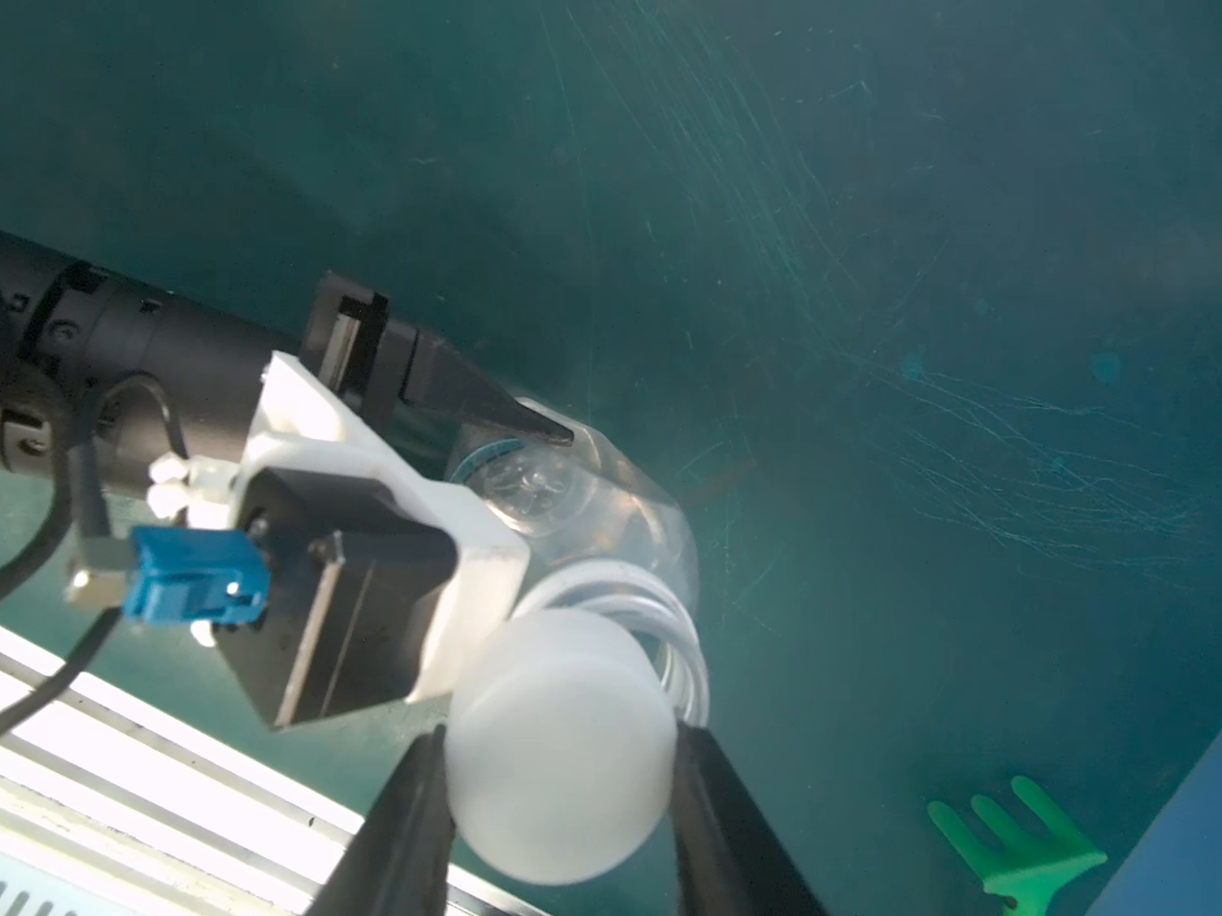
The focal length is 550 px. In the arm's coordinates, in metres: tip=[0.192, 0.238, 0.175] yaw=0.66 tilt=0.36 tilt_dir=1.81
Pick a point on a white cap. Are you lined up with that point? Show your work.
White cap: pixel (558, 784)
Spot straight below the gripper: (544, 768)
Error right in the picture ≈ 0.001 m
Error up in the picture ≈ 0.002 m
Picture right, in the arm's axes = (cos(yaw), sin(yaw)) = (cos(0.66), sin(0.66)) = (0.790, 0.613)
Picture up, in the arm's axes = (-sin(yaw), cos(yaw)) = (-0.613, 0.790)
Move = error right × picture right + error up × picture up = 0.001 × (0.790, 0.613) + 0.002 × (-0.613, 0.790) = (0.000, 0.002) m
New position = tip + move = (0.192, 0.238) + (0.000, 0.002) = (0.192, 0.240) m
Length of the move = √(0.000² + 0.002²) = 0.002 m
Lined up (within 0.02 m)? 0.002 < 0.02, so yes
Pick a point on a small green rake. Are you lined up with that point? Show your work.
Small green rake: pixel (1017, 852)
Spot straight below the gripper: (544, 768)
Error right in the picture ≈ 0.284 m
Error up in the picture ≈ -0.175 m
Picture right, in the arm's axes = (cos(yaw), sin(yaw)) = (cos(0.66), sin(0.66)) = (0.790, 0.613)
Picture up, in the arm's axes = (-sin(yaw), cos(yaw)) = (-0.613, 0.790)
Move = error right × picture right + error up × picture up = 0.284 × (0.790, 0.613) + (-0.175) × (-0.613, 0.790) = (0.332, 0.036) m
New position = tip + move = (0.192, 0.238) + (0.332, 0.036) = (0.524, 0.274) m
Length of the move = √(0.332² + 0.036²) = 0.334 m
Lined up (within 0.02 m)? 0.334 ≥ 0.02, so no
